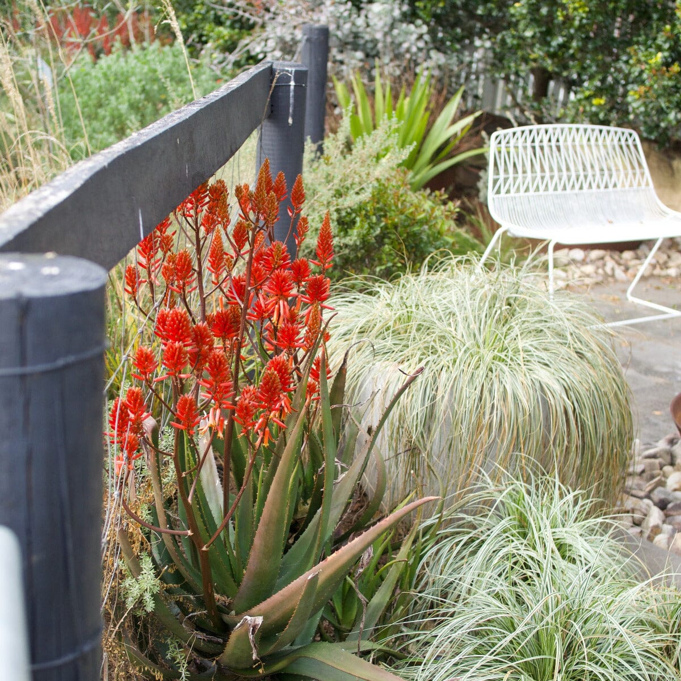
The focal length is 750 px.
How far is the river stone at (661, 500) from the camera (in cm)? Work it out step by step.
Edges: (651, 491), (666, 508)
Actual span ≈ 8.6 cm
Span in the image = √((666 - 651)² + (508 - 491)²) = 23 px
Distance from the camera = focal length · actual span / span in the image = 750 · 8.6 / 23 = 280.4 cm
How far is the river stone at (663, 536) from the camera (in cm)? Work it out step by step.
Edges: (668, 524), (659, 547)
Actual span ≈ 8.3 cm
Span in the image = √((668 - 659)² + (547 - 524)²) = 25 px
Distance from the camera = focal length · actual span / span in the image = 750 · 8.3 / 25 = 249.0 cm
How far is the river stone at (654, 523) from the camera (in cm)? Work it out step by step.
Edges: (660, 510), (645, 539)
Actual span ≈ 11.9 cm
Span in the image = √((660 - 645)² + (539 - 510)²) = 33 px
Distance from the camera = focal length · actual span / span in the image = 750 · 11.9 / 33 = 270.5 cm
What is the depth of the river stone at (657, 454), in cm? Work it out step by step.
Edges: (641, 456), (671, 454)
Actual span ≈ 13.0 cm
Span in the image = √((671 - 641)² + (456 - 454)²) = 30 px
Distance from the camera = focal length · actual span / span in the image = 750 · 13.0 / 30 = 325.0 cm
